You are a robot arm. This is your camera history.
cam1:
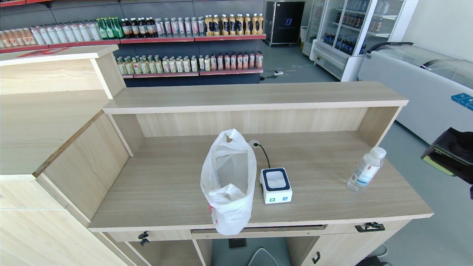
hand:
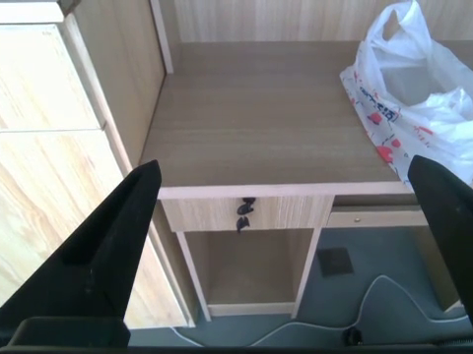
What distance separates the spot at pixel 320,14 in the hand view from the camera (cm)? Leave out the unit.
74.1
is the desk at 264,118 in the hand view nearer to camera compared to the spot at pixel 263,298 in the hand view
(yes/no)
Yes
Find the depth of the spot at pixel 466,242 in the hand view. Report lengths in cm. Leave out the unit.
9.0
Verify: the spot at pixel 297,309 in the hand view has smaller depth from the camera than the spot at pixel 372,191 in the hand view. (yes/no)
No
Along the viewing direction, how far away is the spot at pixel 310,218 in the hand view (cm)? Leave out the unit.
58.4
